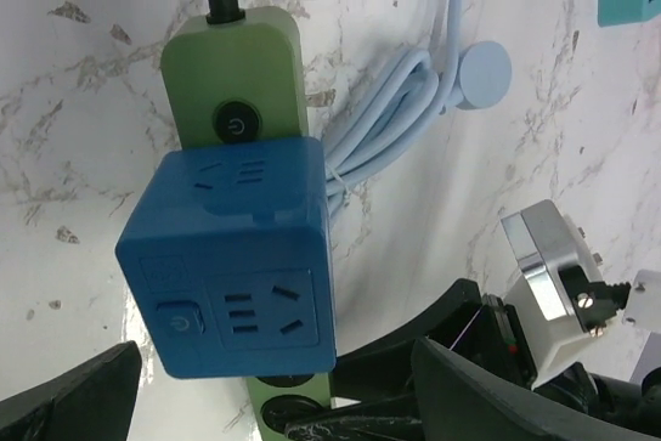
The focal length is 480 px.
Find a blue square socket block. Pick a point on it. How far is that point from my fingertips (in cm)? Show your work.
Where the fingertips would meet: at (273, 352), depth ≈ 14.9 cm
Blue square socket block: at (221, 250), depth ≈ 12.7 cm
Ahead = object depth - fingertip depth = 12.7 - 14.9 = -2.2 cm
Right of the fingertips ≈ -1.4 cm
Down from the fingertips ≈ -3.0 cm
Distance = √(ahead² + right² + down²) = √((-2.2)² + (-1.4)² + (-3.0)²) = 4.0 cm
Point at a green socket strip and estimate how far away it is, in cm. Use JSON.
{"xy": [232, 74], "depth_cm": 15.3}
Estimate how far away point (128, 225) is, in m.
0.13
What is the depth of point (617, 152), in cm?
44.4
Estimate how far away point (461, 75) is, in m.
0.27
